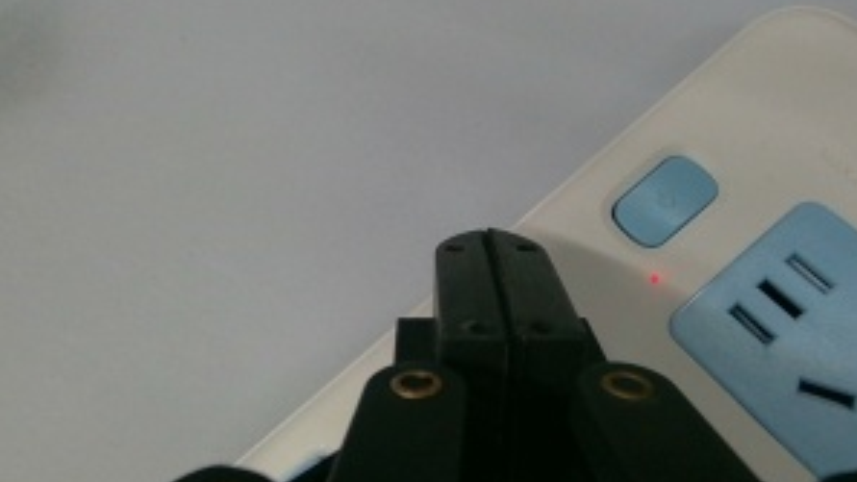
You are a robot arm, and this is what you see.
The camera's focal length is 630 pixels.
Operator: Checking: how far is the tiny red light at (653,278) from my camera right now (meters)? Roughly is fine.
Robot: 0.11m.
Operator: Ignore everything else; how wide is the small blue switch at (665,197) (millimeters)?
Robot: 11mm.
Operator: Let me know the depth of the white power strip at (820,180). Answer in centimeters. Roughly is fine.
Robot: 11cm.
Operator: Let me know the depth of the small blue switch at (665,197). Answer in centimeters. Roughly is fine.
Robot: 11cm.
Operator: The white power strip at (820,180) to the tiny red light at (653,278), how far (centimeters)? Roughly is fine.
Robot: 3cm.
